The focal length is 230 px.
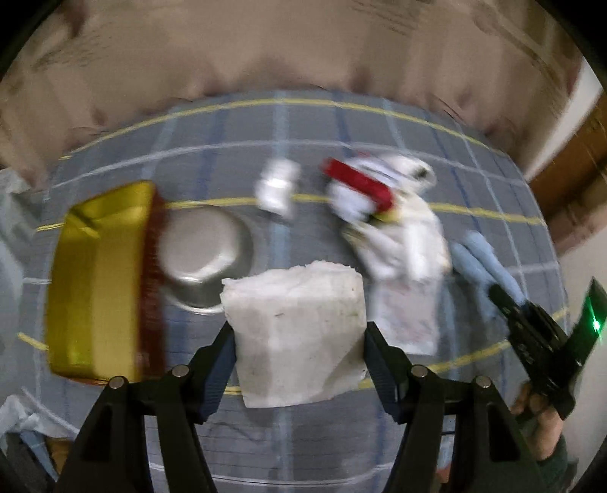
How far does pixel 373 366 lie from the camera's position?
9.3cm

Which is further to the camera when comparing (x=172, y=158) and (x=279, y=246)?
(x=172, y=158)

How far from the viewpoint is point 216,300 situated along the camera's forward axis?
226 millimetres

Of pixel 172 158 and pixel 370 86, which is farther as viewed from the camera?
pixel 370 86

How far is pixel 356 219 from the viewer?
22.3 centimetres

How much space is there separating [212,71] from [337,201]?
352 mm

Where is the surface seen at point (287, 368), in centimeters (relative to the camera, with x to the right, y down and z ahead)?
(-0.6, 5.2, 10.4)

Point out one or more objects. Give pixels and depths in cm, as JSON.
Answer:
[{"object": "gold box", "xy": [99, 280], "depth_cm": 22.6}]

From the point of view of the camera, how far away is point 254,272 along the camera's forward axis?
0.246 metres

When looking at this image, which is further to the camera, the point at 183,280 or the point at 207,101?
the point at 207,101

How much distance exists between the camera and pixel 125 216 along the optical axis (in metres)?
0.260

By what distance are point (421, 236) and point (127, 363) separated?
35.2 cm

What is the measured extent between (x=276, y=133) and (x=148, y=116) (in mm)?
299

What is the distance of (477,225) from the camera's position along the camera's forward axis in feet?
0.976

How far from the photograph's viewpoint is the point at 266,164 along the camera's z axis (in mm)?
304

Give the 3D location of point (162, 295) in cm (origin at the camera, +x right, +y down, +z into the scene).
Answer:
(-15.5, 3.9, 22.9)

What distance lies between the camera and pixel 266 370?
103 millimetres

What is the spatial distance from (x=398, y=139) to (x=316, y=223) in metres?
0.244
